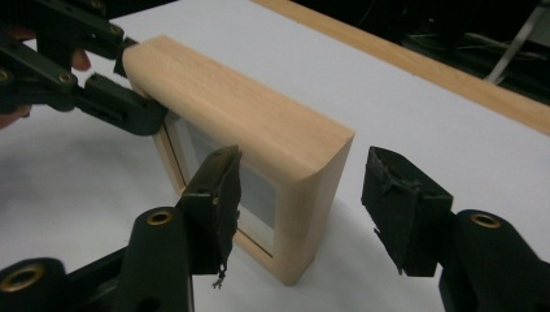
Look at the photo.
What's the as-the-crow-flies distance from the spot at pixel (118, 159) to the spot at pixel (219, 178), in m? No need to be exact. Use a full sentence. The estimated distance from the spot at pixel (219, 178) to the spot at pixel (118, 159) is 0.22 m.
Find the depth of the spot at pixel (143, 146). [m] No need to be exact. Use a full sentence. From where the picture was taken, the spot at pixel (143, 146) is about 0.26 m away.
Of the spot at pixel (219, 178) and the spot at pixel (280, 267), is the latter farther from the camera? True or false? True.
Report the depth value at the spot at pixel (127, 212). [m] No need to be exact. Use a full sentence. The spot at pixel (127, 212) appears at a camera distance of 0.22 m.
